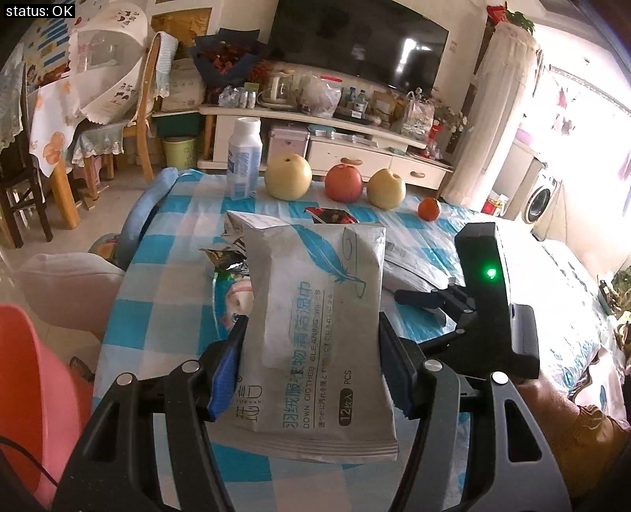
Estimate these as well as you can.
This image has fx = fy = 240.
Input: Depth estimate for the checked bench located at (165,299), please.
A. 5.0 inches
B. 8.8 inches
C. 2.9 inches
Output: B.
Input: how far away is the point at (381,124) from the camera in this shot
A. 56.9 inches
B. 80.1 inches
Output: A.
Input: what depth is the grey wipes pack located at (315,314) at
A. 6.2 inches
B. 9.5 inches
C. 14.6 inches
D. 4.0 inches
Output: D.
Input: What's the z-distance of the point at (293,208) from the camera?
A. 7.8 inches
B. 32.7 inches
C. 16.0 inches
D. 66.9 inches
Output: C.
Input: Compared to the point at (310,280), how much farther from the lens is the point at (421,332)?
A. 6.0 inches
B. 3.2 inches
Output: A.
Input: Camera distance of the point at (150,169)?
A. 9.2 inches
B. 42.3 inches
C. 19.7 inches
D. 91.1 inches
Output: B.
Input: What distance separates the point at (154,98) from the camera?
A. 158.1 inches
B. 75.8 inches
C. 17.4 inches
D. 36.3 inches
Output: D.
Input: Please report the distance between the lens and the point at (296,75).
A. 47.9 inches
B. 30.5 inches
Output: A.
